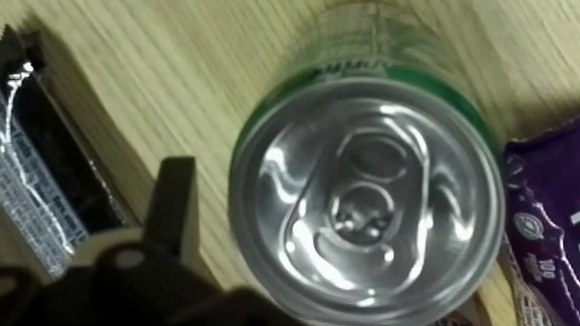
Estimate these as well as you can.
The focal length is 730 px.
(1) Depth to the dark bar at (40, 147), please. (in cm)
Solution: 24.2
(2) Determine whether pixel (330, 149) or the purple wrapped bar at (553, 209) is closer to the camera.
Solution: pixel (330, 149)
(3) Check if pixel (435, 142) is closer to camera than pixel (24, 165).
Solution: yes
